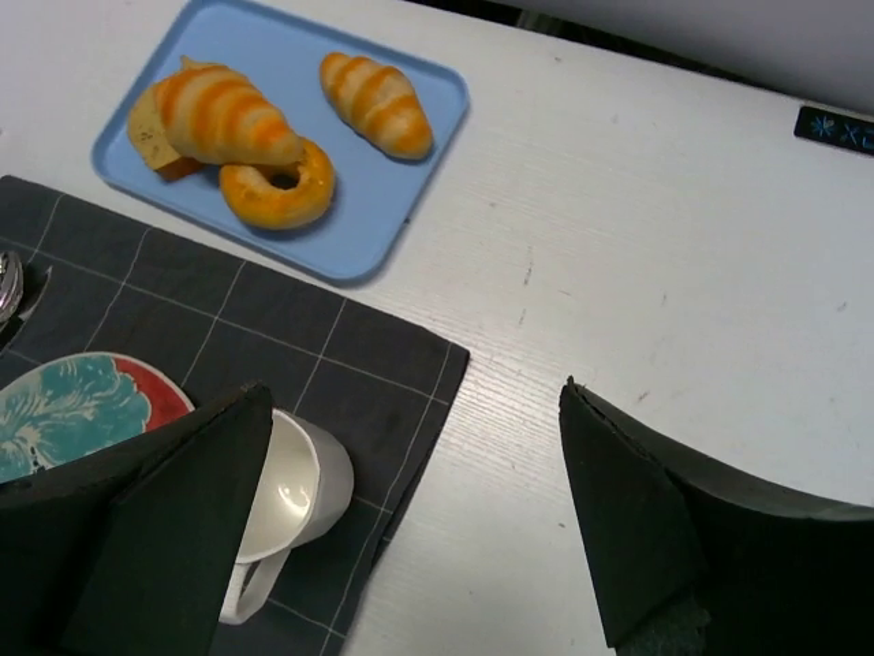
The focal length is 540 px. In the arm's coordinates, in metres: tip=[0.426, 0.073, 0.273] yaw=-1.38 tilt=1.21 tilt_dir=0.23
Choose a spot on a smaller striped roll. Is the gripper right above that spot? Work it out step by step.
Smaller striped roll: at (376, 104)
Spot straight below the gripper: (463, 468)
Gap right in the image: about -0.067 m
Gap up in the image: about 0.288 m
Image right, in the arm's axes = (cos(yaw), sin(yaw)) = (cos(-1.38), sin(-1.38)) = (0.190, -0.982)
Image up, in the arm's axes = (-sin(yaw), cos(yaw)) = (0.982, 0.190)
Move = gap right * image right + gap up * image up = -0.067 * (0.190, -0.982) + 0.288 * (0.982, 0.190) = (0.270, 0.121) m
Goal = tip + move = (0.426, 0.073) + (0.270, 0.121) = (0.696, 0.194) m
Length of the move = sqrt(0.270^2 + 0.121^2) = 0.296 m
Lined up (within 0.02 m)? 0.296 >= 0.02, so no
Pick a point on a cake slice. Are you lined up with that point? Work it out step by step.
Cake slice: at (148, 137)
Spot straight below the gripper: (463, 468)
Gap right in the image: about -0.273 m
Gap up in the image: about 0.280 m
Image right, in the arm's axes = (cos(yaw), sin(yaw)) = (cos(-1.38), sin(-1.38)) = (0.190, -0.982)
Image up, in the arm's axes = (-sin(yaw), cos(yaw)) = (0.982, 0.190)
Move = gap right * image right + gap up * image up = -0.273 * (0.190, -0.982) + 0.280 * (0.982, 0.190) = (0.223, 0.321) m
Goal = tip + move = (0.426, 0.073) + (0.223, 0.321) = (0.649, 0.394) m
Length of the move = sqrt(0.223^2 + 0.321^2) = 0.391 m
Lined up (within 0.02 m)? 0.391 >= 0.02, so no
